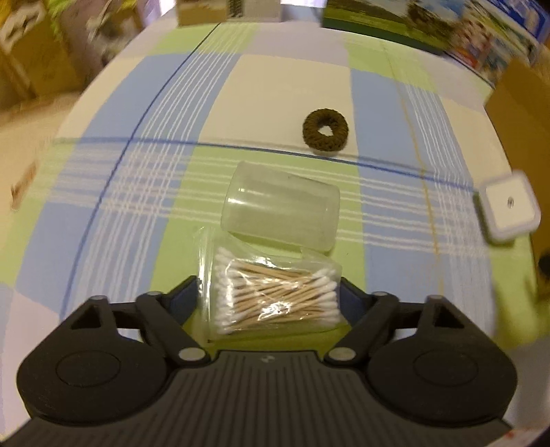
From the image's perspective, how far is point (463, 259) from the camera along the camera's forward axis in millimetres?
175

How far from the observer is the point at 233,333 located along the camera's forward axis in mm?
125

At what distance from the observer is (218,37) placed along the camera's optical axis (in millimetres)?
314

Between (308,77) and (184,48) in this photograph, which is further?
(184,48)

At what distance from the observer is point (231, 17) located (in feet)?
1.090

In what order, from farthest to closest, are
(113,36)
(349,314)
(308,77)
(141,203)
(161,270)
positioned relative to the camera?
1. (113,36)
2. (308,77)
3. (141,203)
4. (161,270)
5. (349,314)

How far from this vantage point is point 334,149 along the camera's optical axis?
211mm

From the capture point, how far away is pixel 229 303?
0.421 ft

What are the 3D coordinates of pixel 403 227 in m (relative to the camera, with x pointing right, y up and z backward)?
(0.110, -0.007, -0.187)

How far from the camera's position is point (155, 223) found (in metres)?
0.180

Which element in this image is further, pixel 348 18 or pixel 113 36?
pixel 113 36

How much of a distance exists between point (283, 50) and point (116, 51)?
2.461 ft

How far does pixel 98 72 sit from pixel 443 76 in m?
1.174

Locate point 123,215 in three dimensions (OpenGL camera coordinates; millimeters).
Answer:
(-116, 3, -182)

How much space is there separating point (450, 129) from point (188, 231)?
32.2 cm

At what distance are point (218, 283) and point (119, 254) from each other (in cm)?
9.0

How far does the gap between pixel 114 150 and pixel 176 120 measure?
70 mm

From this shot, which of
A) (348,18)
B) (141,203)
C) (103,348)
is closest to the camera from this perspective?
(103,348)

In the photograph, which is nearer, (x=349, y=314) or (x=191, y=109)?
(x=349, y=314)

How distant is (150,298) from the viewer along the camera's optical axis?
0.299 feet

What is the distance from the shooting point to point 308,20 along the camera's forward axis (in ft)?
1.191

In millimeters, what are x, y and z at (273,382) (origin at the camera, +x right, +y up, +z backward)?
(1, -38, -51)

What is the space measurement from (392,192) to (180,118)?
21.1cm
